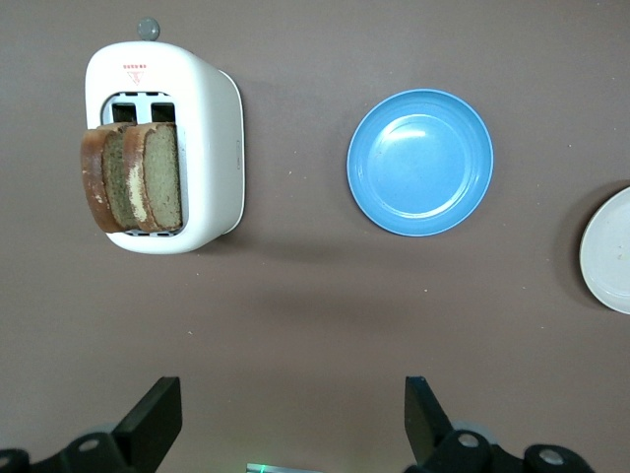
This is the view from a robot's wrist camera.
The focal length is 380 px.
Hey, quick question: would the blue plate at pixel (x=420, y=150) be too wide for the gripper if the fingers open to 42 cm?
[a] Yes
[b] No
[b]
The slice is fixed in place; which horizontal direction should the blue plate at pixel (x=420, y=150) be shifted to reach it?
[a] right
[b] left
[b]
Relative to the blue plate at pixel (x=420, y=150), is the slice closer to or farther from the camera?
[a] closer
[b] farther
[a]
